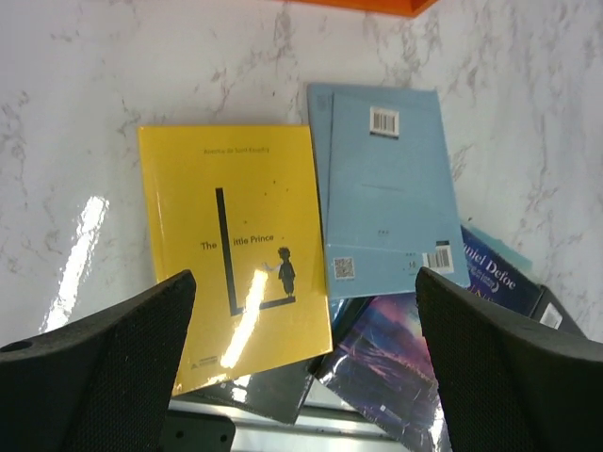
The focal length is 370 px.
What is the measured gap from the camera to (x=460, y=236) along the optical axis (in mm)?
381

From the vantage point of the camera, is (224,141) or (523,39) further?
(523,39)

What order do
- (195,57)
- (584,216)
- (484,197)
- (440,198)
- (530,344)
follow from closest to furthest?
1. (530,344)
2. (195,57)
3. (440,198)
4. (484,197)
5. (584,216)

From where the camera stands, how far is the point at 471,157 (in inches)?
18.84

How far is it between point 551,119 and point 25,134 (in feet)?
2.12

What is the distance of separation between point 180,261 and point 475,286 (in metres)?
0.29

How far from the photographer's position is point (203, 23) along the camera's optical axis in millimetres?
341

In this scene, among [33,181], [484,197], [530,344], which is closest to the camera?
[530,344]

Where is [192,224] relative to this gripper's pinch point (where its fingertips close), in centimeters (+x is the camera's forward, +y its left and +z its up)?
(15.2, 9.2, 2.1)

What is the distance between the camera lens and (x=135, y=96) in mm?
317

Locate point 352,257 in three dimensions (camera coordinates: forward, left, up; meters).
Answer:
(0.347, -0.043, -0.028)

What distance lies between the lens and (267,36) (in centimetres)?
36.6

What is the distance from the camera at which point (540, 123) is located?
536 millimetres

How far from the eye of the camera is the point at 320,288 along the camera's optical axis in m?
0.35

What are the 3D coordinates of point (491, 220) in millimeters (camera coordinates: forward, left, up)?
(493, -248, 9)

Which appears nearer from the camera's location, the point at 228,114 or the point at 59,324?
the point at 59,324

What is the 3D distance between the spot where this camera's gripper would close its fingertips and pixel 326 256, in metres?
0.20

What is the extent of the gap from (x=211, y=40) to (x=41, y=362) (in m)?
0.35

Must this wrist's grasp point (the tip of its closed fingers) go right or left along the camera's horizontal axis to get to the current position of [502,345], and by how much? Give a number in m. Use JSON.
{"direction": "right", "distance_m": 0.045}

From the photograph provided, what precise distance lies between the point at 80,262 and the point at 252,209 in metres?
0.15

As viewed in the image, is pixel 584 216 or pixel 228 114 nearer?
pixel 228 114

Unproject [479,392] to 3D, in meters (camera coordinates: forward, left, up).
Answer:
(0.092, -0.043, -0.042)

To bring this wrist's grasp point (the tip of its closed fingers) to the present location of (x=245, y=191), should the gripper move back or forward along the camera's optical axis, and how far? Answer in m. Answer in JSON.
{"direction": "forward", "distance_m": 0.171}

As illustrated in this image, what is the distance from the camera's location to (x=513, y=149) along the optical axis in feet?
1.68

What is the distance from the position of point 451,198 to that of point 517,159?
203mm

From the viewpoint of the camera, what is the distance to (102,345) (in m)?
0.08

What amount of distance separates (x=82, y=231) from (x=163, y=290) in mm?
232
